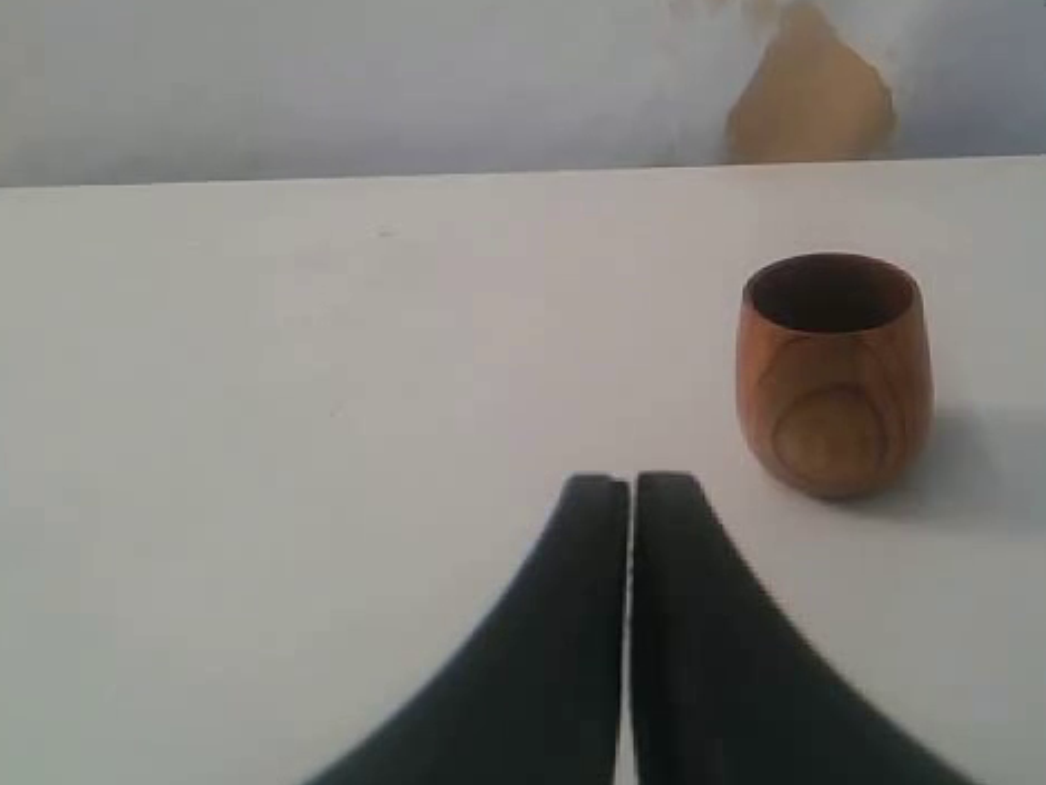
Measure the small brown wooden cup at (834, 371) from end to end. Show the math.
Real span ~ 9.5 cm
Edges: (834, 255), (834, 498)
Span in the image = 498 - 255 = 243 px
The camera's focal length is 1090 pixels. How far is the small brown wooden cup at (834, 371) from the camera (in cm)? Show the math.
Depth = focal length * real span / span in the image = 1090 * 9.5 / 243 = 42.6 cm
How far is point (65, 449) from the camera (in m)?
0.50
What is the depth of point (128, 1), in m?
0.79
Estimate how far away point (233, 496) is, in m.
0.46
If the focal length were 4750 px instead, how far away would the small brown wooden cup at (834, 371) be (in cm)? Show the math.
Depth = focal length * real span / span in the image = 4750 * 9.5 / 243 = 185.7 cm
